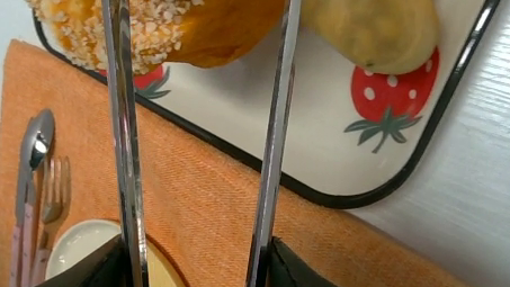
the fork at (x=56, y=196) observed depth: 0.416 m
